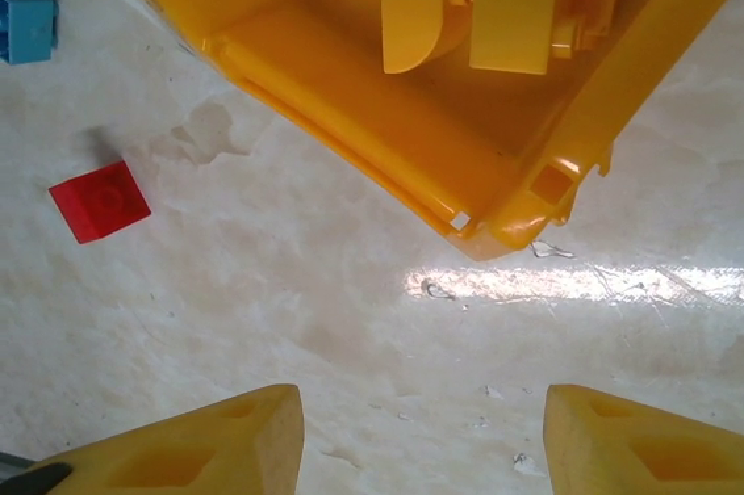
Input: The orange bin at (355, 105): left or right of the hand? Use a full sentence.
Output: Relative to the gripper, the orange bin at (355, 105) is on the left.
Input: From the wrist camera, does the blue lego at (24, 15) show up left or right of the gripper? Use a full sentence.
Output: Compared with the jaws, the blue lego at (24, 15) is off to the left.
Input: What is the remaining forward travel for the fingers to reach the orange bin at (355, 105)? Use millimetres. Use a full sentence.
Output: Depth-wise, along the approach, the orange bin at (355, 105) lies in front of the fingers by 92 mm.
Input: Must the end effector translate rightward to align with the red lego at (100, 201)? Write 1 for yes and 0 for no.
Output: 0
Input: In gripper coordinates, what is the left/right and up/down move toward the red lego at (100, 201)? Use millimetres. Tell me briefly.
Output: Shift 161 mm to the left and 34 mm down.
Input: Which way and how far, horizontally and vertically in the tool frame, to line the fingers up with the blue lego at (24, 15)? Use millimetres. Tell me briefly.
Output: You'd move 178 mm to the left and 53 mm up.
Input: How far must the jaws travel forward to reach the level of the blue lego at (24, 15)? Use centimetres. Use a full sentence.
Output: In the gripper's forward direction, the gap from the tips to the blue lego at (24, 15) measures 17.8 cm.
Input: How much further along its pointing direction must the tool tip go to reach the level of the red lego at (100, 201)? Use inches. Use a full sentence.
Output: The approach depth from the fingertips to the red lego at (100, 201) is about 6.6 in.
